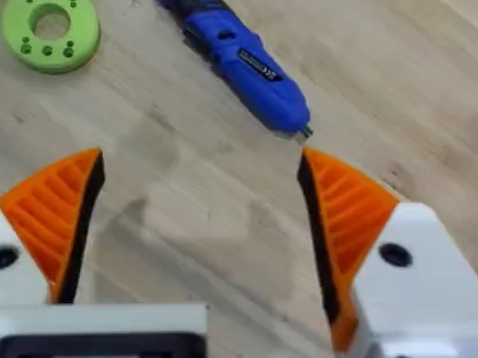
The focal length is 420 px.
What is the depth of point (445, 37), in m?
0.479
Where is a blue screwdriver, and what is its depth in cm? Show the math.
Location: (219, 37)
Opposite edges: (216, 72), (257, 34)
Span in pixels = √((257 − 216)² + (72 − 34)²) = 56 px
Real span ≈ 5.5 cm
Depth = focal length × real span / span in pixels = 420 × 5.5 / 56 = 41.2 cm
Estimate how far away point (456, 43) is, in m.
0.480
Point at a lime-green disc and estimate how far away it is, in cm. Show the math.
Location: (54, 56)
Opposite edges: (2, 27), (98, 27)
Span in pixels = 98 − 2 = 96 px
Real span ≈ 8.7 cm
Depth = focal length × real span / span in pixels = 420 × 8.7 / 96 = 38.1 cm
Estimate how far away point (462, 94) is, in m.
0.471
